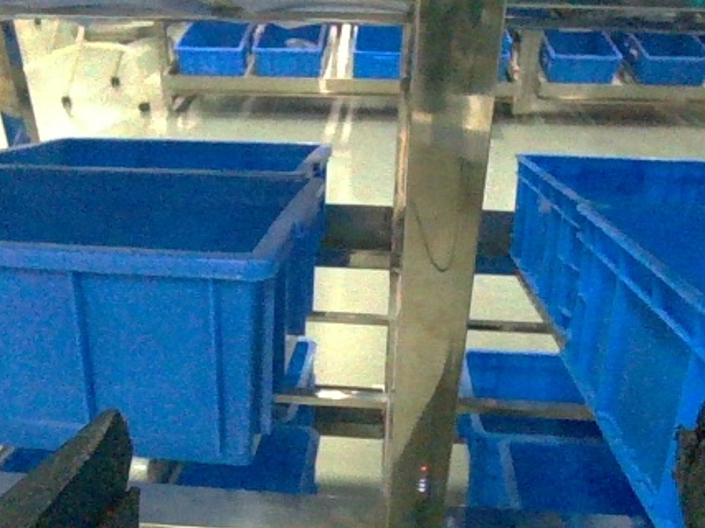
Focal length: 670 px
The point at 228,423 is at a depth of five hundred millimetres.
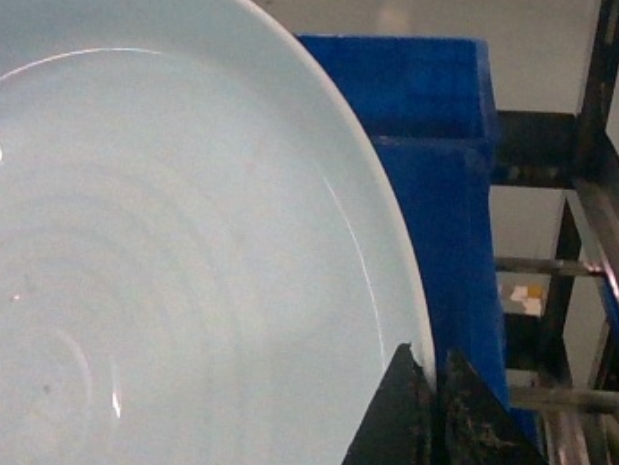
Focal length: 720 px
The blue tray at 407,92 is at a depth of nine hundred ninety-eight millimetres.
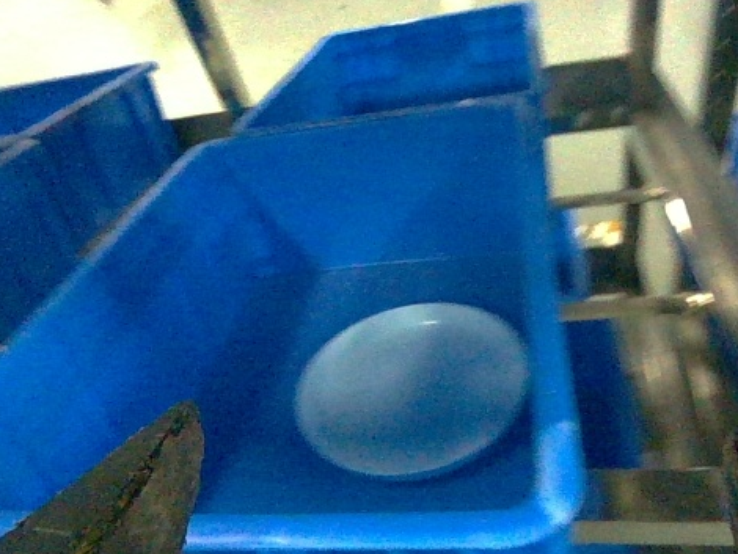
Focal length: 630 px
The tray at 413,388 is at a depth of five hundred twenty-five millimetres.
